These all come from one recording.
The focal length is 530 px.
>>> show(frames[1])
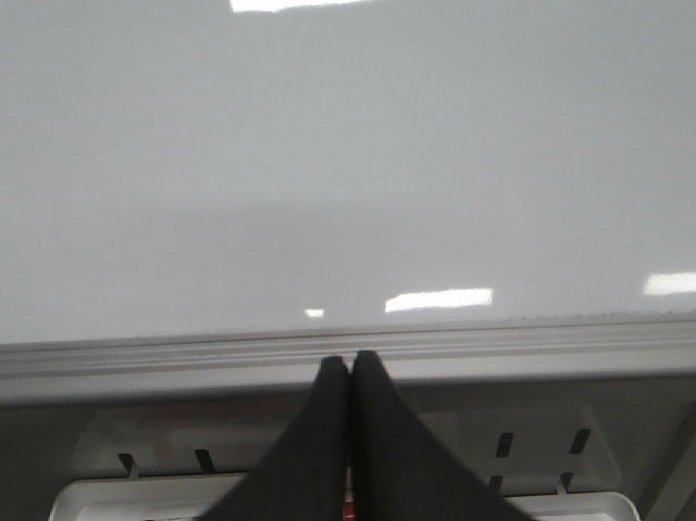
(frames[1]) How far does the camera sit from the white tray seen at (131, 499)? Estimated at 293 mm.
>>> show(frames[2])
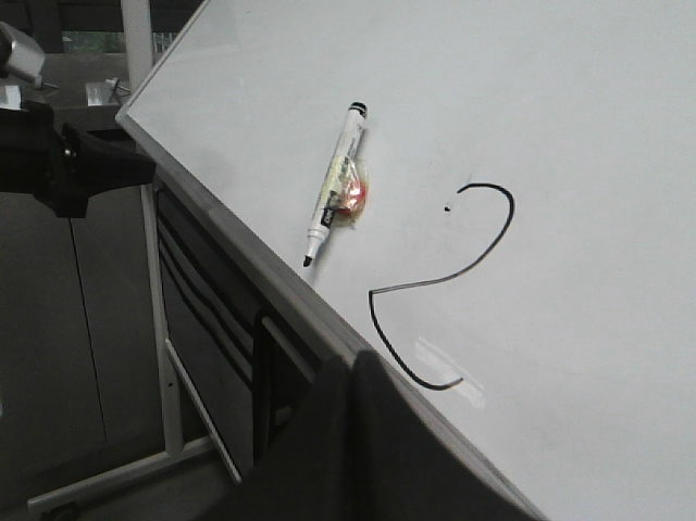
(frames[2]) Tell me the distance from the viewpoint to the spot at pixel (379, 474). 70 mm.
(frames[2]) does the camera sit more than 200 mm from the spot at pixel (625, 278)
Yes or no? yes
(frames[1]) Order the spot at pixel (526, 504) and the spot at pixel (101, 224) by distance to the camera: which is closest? I'd say the spot at pixel (101, 224).
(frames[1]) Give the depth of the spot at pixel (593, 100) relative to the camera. Close to 199 mm.
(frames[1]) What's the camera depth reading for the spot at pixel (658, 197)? Around 200 mm.
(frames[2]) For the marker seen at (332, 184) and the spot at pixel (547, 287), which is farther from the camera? The marker seen at (332, 184) is farther.
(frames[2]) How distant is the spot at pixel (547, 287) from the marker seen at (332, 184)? Looks like 171 mm.
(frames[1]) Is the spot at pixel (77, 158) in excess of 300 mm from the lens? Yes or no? no
